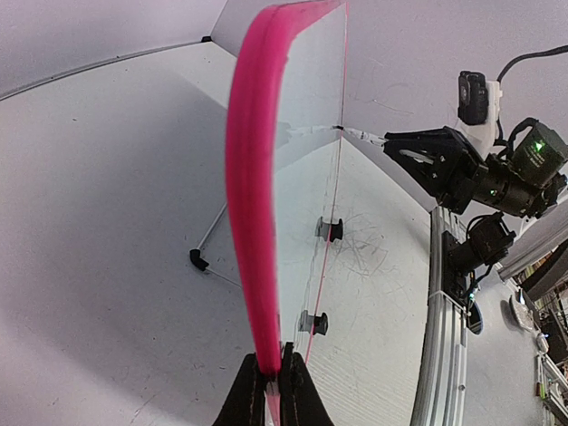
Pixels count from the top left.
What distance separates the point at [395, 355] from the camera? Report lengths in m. 0.381 m
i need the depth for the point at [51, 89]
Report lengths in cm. 34.2 cm
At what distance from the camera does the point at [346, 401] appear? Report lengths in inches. 12.0 in
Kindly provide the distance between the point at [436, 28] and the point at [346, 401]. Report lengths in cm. 68.7 cm
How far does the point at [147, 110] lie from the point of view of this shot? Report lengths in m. 0.422 m
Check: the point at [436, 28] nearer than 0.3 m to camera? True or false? False
